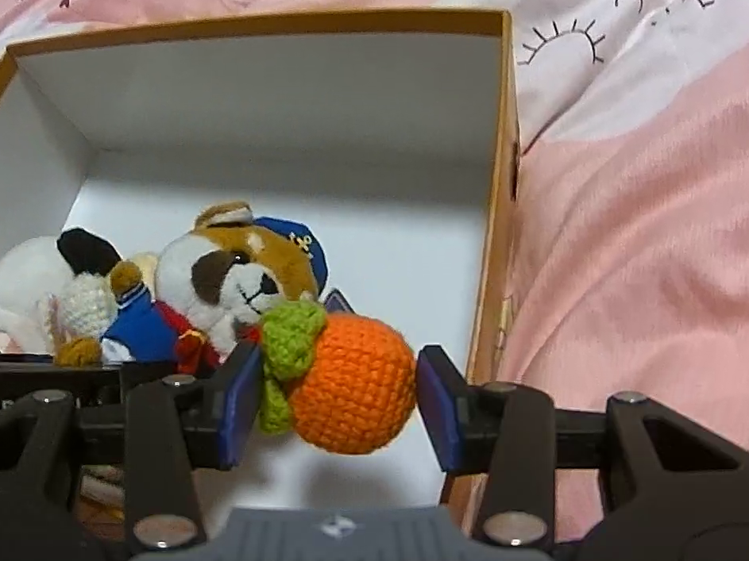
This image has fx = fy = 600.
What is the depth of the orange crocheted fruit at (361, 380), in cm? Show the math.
True size ≈ 3.3 cm
Edges: (326, 449), (389, 327)
Size in the image = sqrt((389 - 326)^2 + (449 - 327)^2) = 137 px
Distance = focal length * true size / size in the image = 600 * 3.3 / 137 = 14.5 cm
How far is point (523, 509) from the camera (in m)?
0.060
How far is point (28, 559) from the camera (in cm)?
4.6
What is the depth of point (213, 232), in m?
0.235
